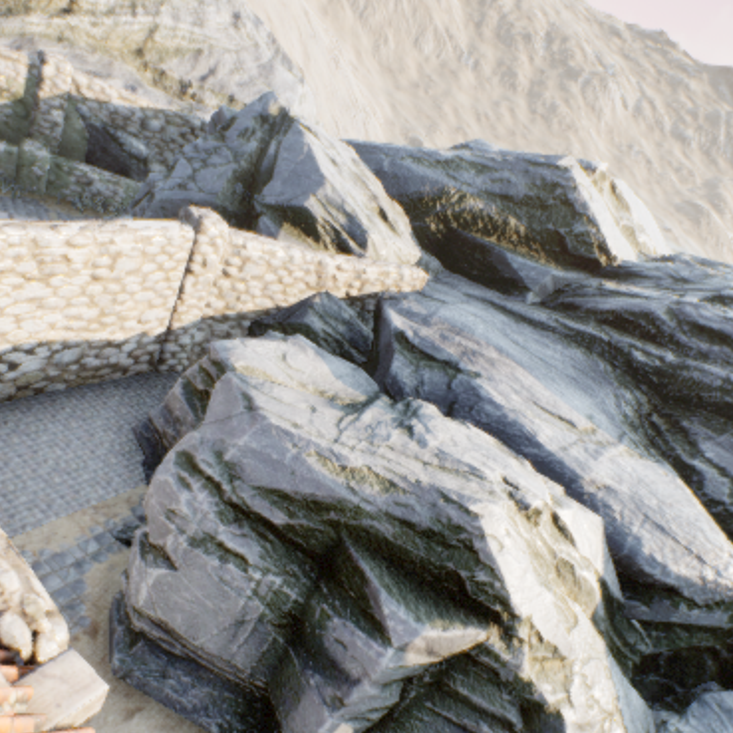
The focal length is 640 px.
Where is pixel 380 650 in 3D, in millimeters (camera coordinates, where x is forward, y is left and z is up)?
(6130, -144, -2880)

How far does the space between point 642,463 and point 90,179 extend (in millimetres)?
15953

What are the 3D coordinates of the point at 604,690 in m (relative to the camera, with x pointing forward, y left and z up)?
(7.56, -3.01, -4.09)

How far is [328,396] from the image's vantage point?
34.8 feet

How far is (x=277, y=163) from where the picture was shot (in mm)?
15846

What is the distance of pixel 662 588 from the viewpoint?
8495 millimetres

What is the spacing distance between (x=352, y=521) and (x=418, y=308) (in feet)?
27.0

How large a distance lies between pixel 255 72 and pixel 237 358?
19987 millimetres

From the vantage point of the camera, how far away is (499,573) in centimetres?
678

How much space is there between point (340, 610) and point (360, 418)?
9.94 ft

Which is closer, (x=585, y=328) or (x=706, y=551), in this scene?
(x=706, y=551)

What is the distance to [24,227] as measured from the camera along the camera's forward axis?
9.19m

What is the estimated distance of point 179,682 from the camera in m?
7.09

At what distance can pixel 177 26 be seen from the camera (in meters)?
24.3

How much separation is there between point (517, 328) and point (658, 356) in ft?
10.4

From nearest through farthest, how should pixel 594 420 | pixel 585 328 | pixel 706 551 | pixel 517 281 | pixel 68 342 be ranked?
1. pixel 706 551
2. pixel 68 342
3. pixel 594 420
4. pixel 585 328
5. pixel 517 281

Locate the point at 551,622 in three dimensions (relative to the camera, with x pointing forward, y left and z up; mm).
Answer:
(7110, -2165, -3010)

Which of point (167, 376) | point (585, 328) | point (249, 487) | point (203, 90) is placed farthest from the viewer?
point (203, 90)

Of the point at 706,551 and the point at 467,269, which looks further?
the point at 467,269

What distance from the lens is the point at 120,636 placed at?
735 cm

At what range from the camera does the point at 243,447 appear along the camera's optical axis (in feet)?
24.0

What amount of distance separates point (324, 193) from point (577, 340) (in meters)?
6.80

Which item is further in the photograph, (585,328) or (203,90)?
(203,90)
